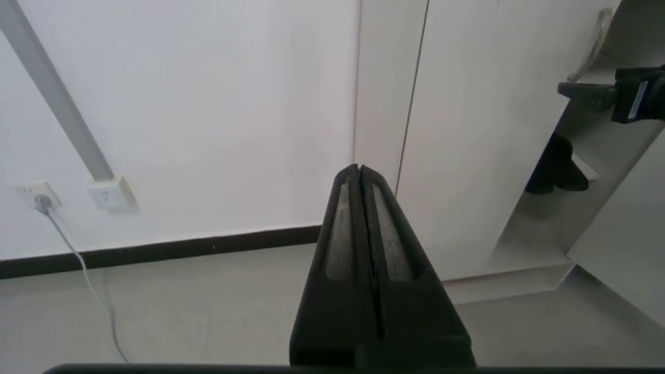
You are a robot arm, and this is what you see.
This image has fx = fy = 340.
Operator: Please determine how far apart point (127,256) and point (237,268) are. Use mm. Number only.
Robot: 221
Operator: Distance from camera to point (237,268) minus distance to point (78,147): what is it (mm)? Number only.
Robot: 195
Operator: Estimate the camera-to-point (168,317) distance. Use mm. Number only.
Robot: 645
